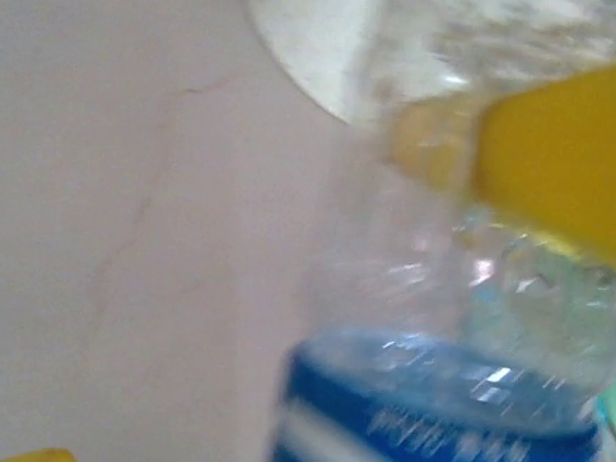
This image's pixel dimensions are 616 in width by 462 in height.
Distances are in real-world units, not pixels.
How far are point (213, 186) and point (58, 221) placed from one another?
0.298 feet

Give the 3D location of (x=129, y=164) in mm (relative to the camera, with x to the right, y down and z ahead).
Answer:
(-94, -35, 303)

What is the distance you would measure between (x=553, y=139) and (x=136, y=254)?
9.40 inches

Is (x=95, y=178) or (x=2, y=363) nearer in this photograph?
(x=2, y=363)

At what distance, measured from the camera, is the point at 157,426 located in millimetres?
242

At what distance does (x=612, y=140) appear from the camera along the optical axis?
0.221 ft

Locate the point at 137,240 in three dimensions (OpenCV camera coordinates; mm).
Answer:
(-85, 5, 283)

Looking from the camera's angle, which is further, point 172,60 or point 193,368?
point 172,60

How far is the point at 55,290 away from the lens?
247 millimetres

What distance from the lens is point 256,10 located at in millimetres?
421

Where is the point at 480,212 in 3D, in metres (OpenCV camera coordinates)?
(0.027, -0.003, 0.083)

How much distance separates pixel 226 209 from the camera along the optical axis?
326mm

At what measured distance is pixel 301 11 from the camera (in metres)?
0.389

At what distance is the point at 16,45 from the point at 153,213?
4.34 inches

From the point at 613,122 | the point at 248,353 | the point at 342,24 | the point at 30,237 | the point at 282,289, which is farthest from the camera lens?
the point at 342,24

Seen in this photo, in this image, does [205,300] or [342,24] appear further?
[342,24]

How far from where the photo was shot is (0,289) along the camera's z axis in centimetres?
23.5

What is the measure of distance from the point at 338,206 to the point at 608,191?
316 millimetres

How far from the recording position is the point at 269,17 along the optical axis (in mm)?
411

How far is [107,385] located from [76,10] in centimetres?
22.1

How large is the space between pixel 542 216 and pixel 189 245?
0.804 feet

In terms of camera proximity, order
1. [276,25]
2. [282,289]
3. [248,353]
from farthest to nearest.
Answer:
[276,25] > [282,289] > [248,353]

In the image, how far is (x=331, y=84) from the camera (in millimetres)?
411
